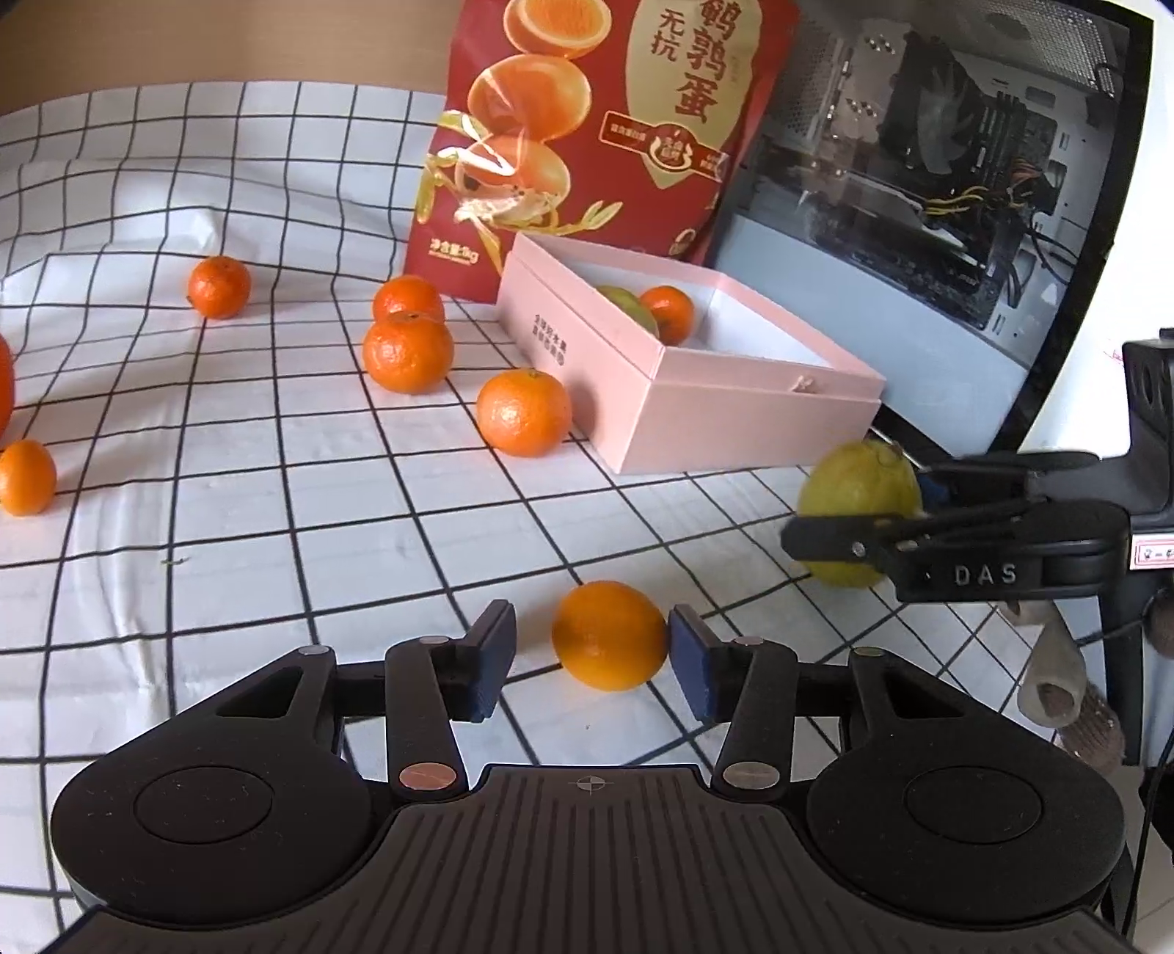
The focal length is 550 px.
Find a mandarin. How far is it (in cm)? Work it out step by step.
Location: (523, 413)
Opposite edges: (475, 413), (571, 413)
Size in the image = 571 - 475 = 96 px
True size ≈ 4.4 cm
Distance from the camera = focal length * true size / size in the image = 550 * 4.4 / 96 = 25.2 cm
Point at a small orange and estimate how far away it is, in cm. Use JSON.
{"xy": [610, 635], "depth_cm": 13.8}
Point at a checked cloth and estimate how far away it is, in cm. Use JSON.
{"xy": [243, 529], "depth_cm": 17.0}
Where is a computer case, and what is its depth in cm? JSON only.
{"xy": [925, 177], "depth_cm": 33.7}
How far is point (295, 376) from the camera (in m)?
0.258
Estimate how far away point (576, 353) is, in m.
0.291
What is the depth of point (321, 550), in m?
0.175
